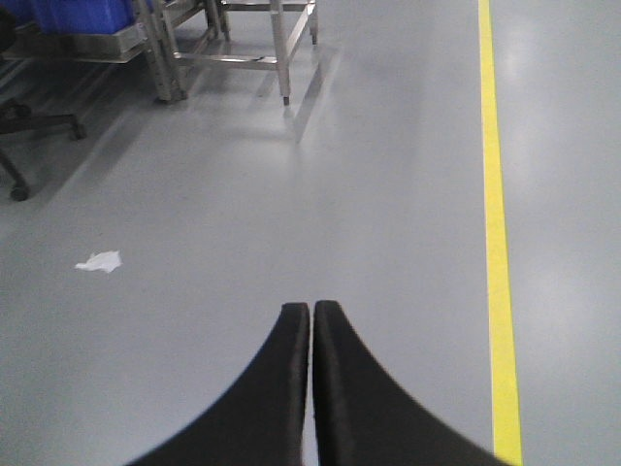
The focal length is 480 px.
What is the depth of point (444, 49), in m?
2.300
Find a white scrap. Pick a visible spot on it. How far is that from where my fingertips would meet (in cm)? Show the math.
Where the fingertips would meet: at (310, 336), depth ≈ 12.0 cm
White scrap: at (107, 261), depth ≈ 146.9 cm
Forward = object depth − fingertip depth = 146.9 − 12.0 = 134.9 cm
Right of the fingertips ≈ -61.7 cm
Down from the fingertips ≈ 10.6 cm
Total distance = √(forward² + right² + down²) = √(134.9² + (-61.7)² + 10.6²) = 148.7 cm
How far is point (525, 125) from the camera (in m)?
1.825
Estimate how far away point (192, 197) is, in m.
1.654
